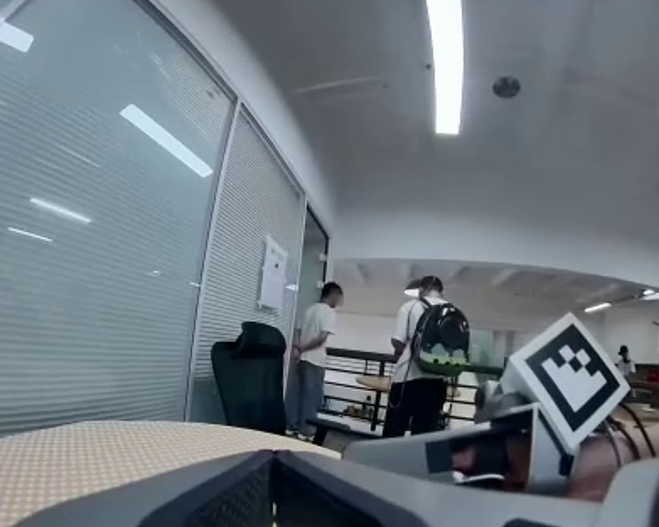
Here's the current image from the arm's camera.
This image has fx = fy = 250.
point column 81, row 147 z distance from camera:
0.54 metres.
viewer distance to point column 221, row 372:
0.90 metres.
depth at point column 235, row 320:
1.27 metres.
distance between point column 454, row 145 and point column 81, row 147:
3.42 metres.
point column 454, row 145 z-depth:
3.00 metres.
